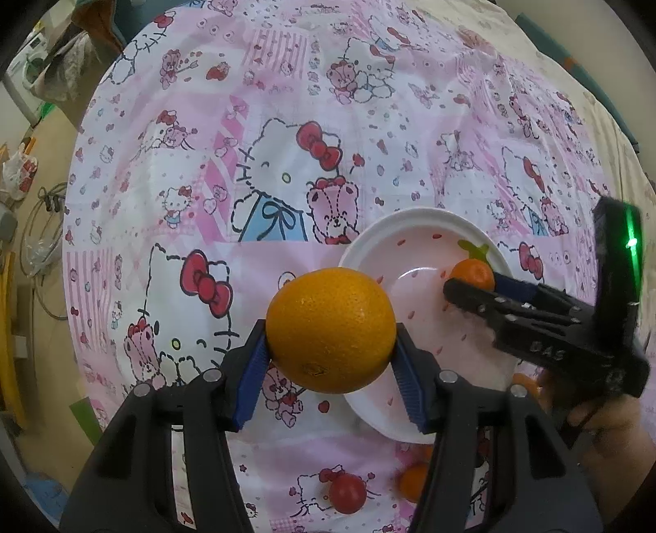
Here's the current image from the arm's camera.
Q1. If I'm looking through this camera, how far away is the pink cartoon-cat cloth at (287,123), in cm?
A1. The depth is 22.1 cm.

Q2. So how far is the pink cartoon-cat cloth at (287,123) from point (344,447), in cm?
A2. Approximately 29.5 cm.

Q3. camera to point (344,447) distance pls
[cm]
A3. 16.1 cm or so.

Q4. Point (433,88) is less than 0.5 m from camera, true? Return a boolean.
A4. true

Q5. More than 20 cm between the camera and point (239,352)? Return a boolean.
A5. false

